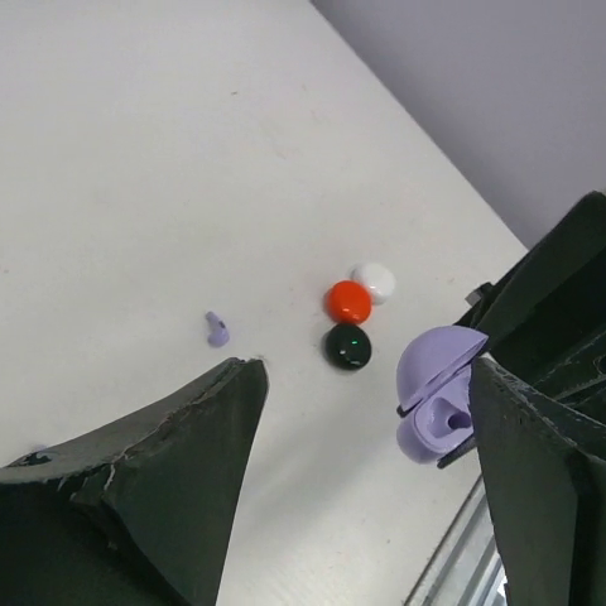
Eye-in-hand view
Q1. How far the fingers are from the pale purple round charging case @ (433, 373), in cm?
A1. 3.8 cm.

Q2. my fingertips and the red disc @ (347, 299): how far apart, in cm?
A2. 35.9 cm.

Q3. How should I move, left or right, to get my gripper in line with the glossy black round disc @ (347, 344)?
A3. Left.

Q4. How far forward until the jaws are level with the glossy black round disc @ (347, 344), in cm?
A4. 19.8 cm.

